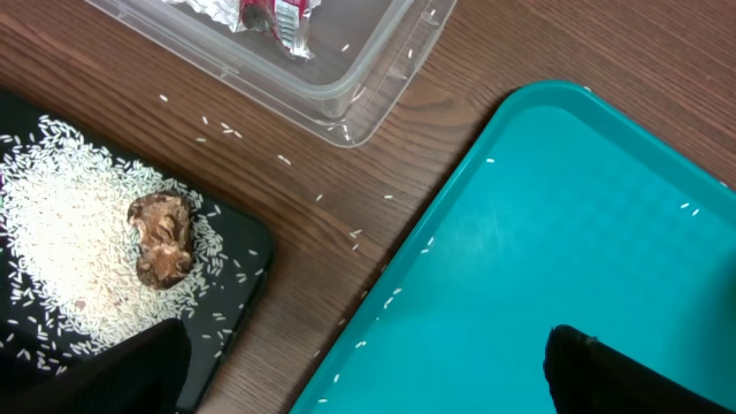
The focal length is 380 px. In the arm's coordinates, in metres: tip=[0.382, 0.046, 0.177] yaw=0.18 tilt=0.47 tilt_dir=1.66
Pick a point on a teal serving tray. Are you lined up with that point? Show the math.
Teal serving tray: pixel (573, 234)
Where the gripper would land: (356, 257)
Offset right in the picture ≈ 0.163 m
Offset up in the picture ≈ 0.019 m
Picture right, in the arm's axes = (cos(yaw), sin(yaw)) = (cos(0.18), sin(0.18)) = (0.984, 0.179)
Picture up, in the arm's axes = (-sin(yaw), cos(yaw)) = (-0.179, 0.984)
Move = offset right · picture right + offset up · picture up = 0.163 · (0.984, 0.179) + 0.019 · (-0.179, 0.984) = (0.157, 0.048) m
Goal = tip + move = (0.382, 0.046) + (0.157, 0.048) = (0.539, 0.094) m
Distance to move = √(0.157² + 0.048²) = 0.164 m
Lined up (within 0.02 m)? 0.164 ≥ 0.02, so no
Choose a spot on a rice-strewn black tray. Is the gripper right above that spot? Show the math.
Rice-strewn black tray: pixel (231, 298)
Where the gripper would land: (356, 257)
Offset right in the picture ≈ -0.091 m
Offset up in the picture ≈ -0.030 m
Picture right, in the arm's axes = (cos(yaw), sin(yaw)) = (cos(0.18), sin(0.18)) = (0.984, 0.179)
Picture up, in the arm's axes = (-sin(yaw), cos(yaw)) = (-0.179, 0.984)
Move = offset right · picture right + offset up · picture up = -0.091 · (0.984, 0.179) + (-0.030) · (-0.179, 0.984) = (-0.084, -0.046) m
Goal = tip + move = (0.382, 0.046) + (-0.084, -0.046) = (0.298, 0.000) m
Distance to move = √((-0.084)² + (-0.046)²) = 0.096 m
Lined up (within 0.02 m)? 0.096 ≥ 0.02, so no
